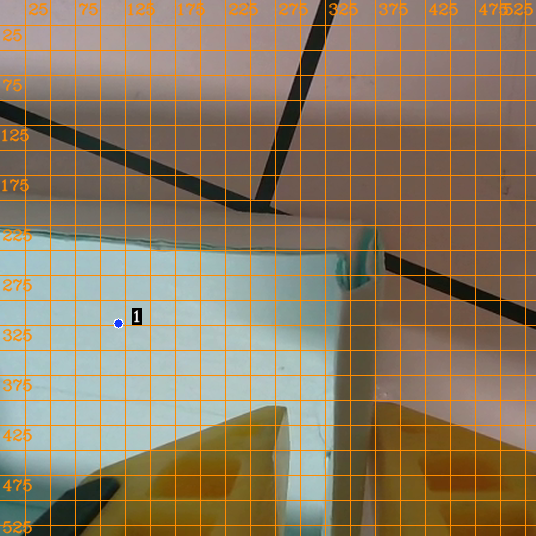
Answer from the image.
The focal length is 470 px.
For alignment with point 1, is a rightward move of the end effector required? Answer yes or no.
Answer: No
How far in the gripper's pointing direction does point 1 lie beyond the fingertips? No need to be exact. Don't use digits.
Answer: Thirty millimetres
